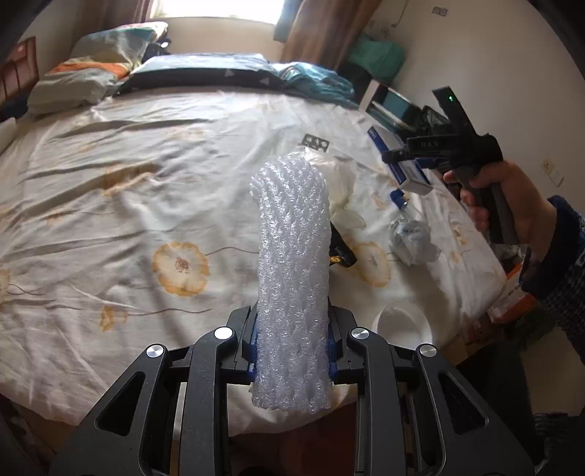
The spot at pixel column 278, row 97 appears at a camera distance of 27.7 inches.
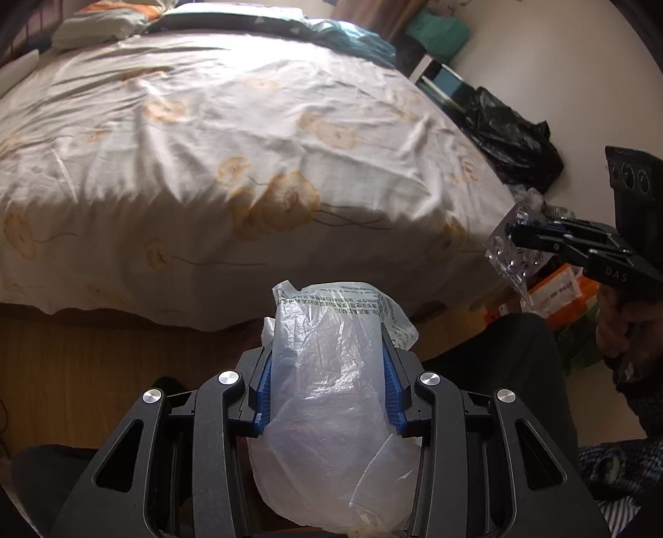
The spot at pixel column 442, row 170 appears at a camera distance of 16.3 inches.
